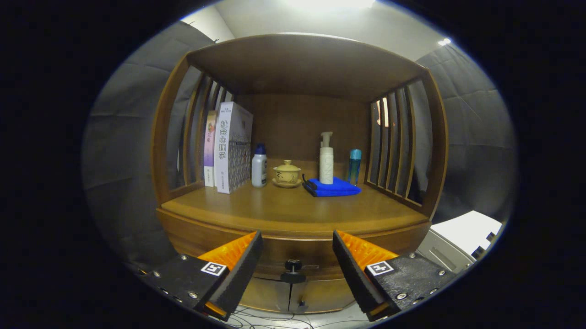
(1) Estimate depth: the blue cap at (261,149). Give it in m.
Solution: The camera is 0.394 metres from the blue cap at (261,149).
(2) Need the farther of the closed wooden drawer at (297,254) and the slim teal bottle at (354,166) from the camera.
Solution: Farther: the slim teal bottle
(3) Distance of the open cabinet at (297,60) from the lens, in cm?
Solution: Approximately 25.2 centimetres.
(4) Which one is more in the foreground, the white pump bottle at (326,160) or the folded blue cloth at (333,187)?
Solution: Going with the folded blue cloth.
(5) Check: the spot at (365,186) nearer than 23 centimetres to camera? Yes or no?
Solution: No.
